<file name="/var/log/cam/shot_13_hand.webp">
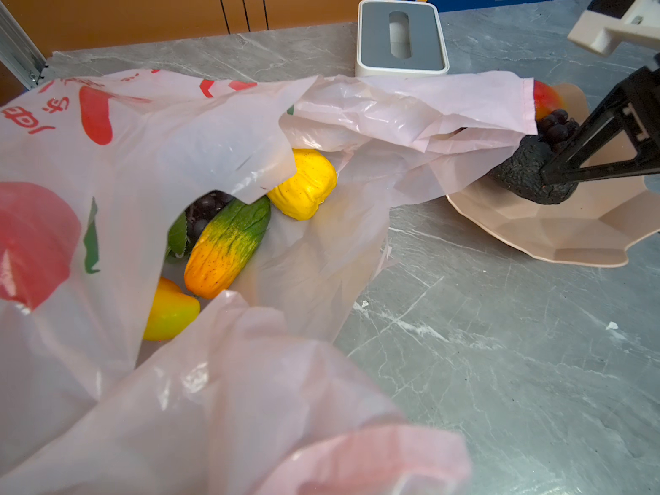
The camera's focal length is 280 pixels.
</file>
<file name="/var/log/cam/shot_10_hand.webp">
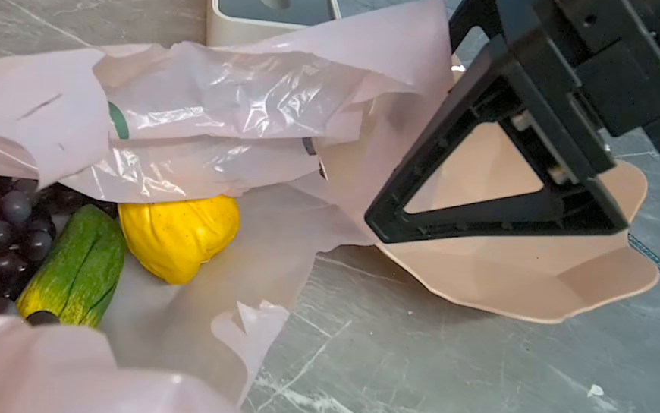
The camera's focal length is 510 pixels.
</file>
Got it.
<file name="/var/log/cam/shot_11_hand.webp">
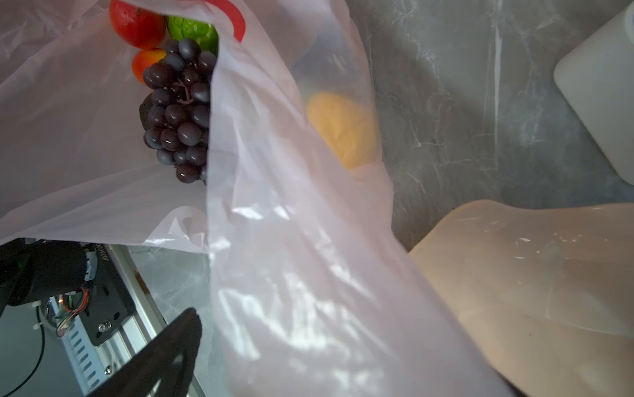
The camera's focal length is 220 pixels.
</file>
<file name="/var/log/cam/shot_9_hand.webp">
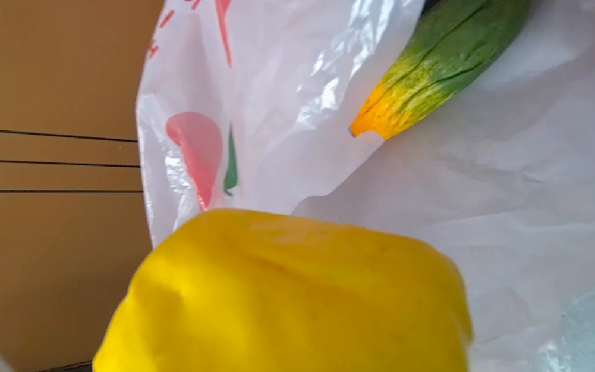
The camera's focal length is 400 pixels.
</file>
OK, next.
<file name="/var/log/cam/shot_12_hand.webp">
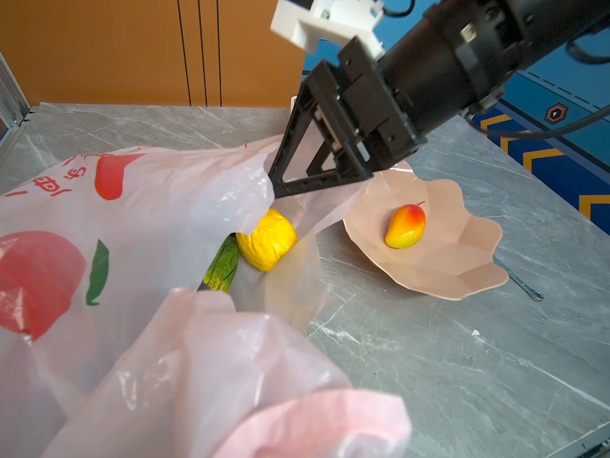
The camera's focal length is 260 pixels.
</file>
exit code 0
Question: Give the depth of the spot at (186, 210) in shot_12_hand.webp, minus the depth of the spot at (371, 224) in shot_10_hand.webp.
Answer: -0.08 meters

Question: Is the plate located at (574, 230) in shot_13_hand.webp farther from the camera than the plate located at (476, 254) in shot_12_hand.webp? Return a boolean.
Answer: False

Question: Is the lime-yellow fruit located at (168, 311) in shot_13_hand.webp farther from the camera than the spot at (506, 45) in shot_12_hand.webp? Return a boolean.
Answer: True

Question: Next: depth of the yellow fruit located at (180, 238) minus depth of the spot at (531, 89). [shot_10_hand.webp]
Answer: 0.11 meters

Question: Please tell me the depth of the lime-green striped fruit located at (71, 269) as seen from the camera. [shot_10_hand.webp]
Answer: 0.26 meters

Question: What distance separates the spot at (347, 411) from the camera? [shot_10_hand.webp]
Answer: 0.33 meters

